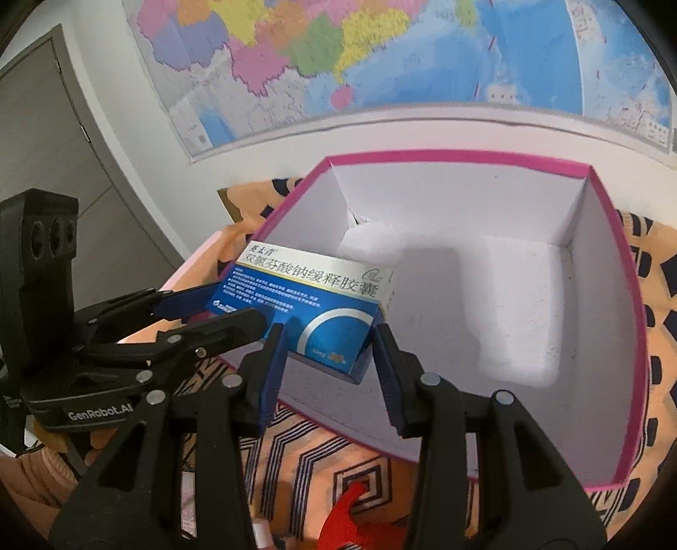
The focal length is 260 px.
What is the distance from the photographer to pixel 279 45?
24.5 centimetres

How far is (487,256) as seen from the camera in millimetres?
239

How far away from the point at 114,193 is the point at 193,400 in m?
1.397

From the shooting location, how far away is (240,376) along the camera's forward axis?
78 mm

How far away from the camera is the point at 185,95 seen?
1.327 feet

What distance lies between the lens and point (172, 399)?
0.066m

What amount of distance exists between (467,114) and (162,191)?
1.108 meters

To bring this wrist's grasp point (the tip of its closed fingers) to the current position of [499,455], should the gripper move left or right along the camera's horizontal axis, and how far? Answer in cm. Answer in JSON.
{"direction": "right", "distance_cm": 4.4}

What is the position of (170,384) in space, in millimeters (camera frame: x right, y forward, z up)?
(-60, 78, -45)

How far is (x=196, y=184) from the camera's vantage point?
2.199 feet

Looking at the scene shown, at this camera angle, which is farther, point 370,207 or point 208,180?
point 208,180

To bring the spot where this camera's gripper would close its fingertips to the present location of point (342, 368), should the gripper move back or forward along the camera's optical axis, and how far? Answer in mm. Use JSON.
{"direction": "back", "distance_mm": 18}

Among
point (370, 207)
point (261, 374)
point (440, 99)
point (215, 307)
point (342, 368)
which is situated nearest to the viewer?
point (261, 374)

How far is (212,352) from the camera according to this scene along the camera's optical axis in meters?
0.107

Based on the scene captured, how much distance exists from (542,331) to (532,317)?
0.017 meters

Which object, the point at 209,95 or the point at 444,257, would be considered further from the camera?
the point at 209,95

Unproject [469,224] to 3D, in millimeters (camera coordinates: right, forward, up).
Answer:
(156, 258, 46)

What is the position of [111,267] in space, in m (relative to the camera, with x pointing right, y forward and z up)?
(-1.093, 0.976, -0.007)

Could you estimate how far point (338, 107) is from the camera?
0.285 metres

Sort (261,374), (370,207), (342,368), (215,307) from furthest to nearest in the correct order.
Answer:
(370,207) > (215,307) > (342,368) > (261,374)

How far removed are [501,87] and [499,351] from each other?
0.241 metres

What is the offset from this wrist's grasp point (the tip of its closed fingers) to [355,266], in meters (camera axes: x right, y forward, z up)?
(0.013, 0.013, 0.036)

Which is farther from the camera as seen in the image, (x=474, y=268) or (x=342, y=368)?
(x=474, y=268)

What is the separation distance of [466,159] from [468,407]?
0.716 ft

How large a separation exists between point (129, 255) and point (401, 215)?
1347mm

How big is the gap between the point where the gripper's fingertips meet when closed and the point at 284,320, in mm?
26

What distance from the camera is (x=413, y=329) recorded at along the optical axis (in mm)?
224
